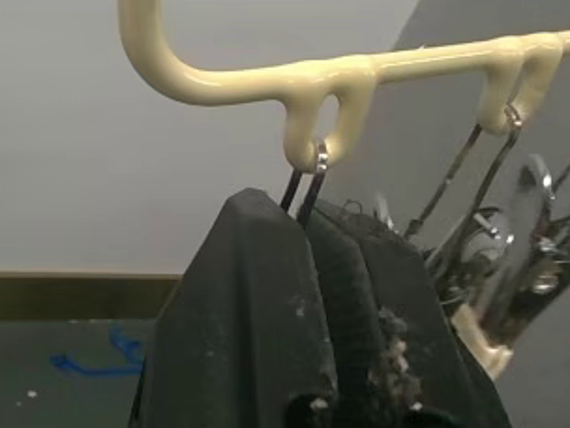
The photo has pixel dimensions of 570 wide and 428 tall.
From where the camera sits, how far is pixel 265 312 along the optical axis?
69 mm

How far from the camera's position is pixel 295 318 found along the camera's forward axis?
0.227 feet

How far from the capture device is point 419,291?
0.076 meters

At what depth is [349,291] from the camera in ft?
0.247

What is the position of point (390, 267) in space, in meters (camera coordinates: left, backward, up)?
(-0.011, -0.078, -0.005)

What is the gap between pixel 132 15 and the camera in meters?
0.085

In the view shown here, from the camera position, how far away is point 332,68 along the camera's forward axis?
0.327 ft

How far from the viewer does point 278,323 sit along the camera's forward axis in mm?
68

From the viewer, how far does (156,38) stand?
91mm

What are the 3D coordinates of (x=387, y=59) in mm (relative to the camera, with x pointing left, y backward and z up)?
(-15, -107, 22)

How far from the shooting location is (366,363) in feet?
0.226
